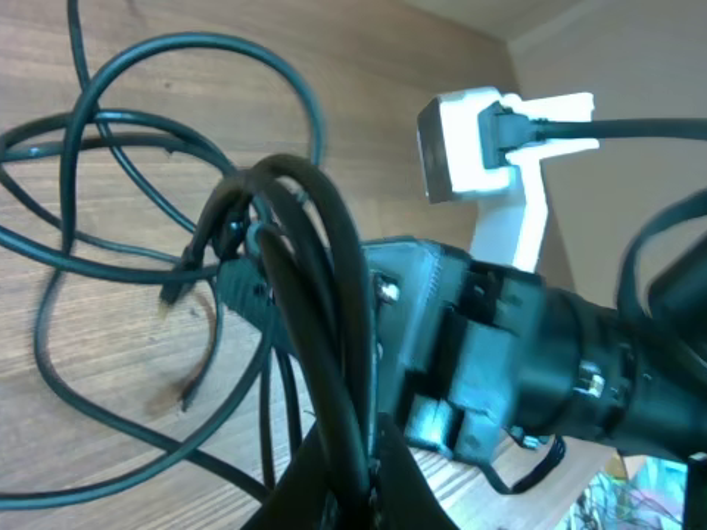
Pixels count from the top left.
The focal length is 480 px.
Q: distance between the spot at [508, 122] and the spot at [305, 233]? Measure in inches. 4.5
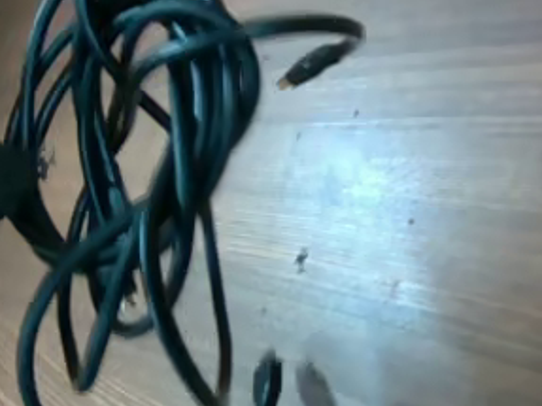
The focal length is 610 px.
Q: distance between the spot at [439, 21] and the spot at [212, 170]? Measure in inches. 10.2
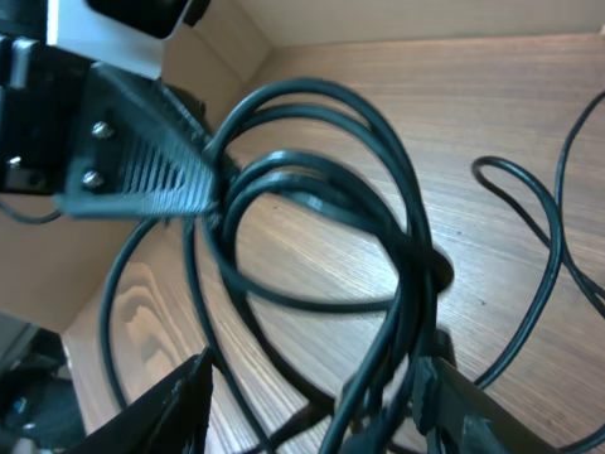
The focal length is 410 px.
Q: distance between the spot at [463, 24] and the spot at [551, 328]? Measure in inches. 16.8
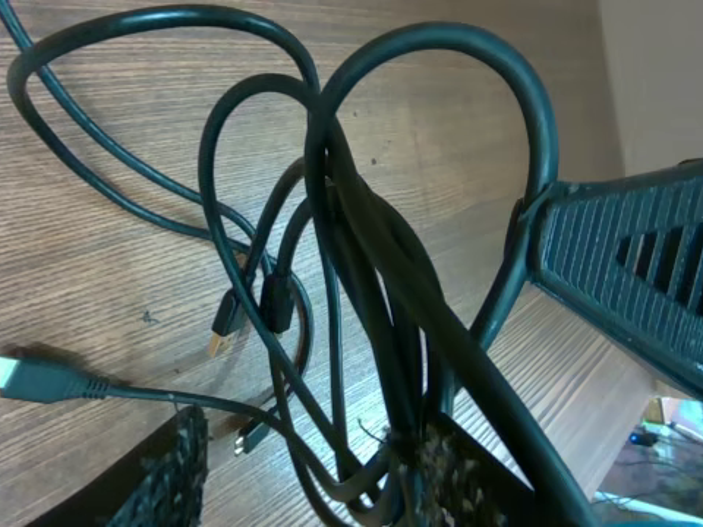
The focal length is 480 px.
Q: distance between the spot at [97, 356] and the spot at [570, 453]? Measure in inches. 21.1
